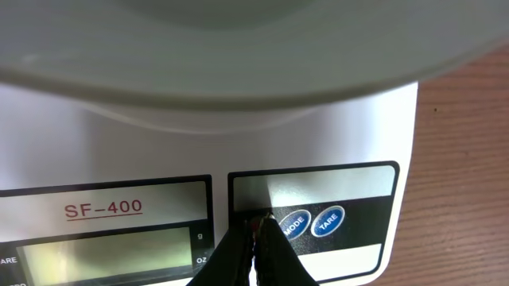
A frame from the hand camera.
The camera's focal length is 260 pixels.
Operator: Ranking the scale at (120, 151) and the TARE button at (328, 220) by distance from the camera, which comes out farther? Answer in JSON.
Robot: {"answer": "TARE button"}
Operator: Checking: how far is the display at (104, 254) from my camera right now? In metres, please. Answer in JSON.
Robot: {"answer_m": 0.086}
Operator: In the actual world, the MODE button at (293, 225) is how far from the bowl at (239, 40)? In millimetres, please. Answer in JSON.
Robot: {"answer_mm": 70}
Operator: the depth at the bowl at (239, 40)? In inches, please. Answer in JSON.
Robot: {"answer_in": 3.3}
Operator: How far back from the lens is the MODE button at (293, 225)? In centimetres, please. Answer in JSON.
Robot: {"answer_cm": 9.9}
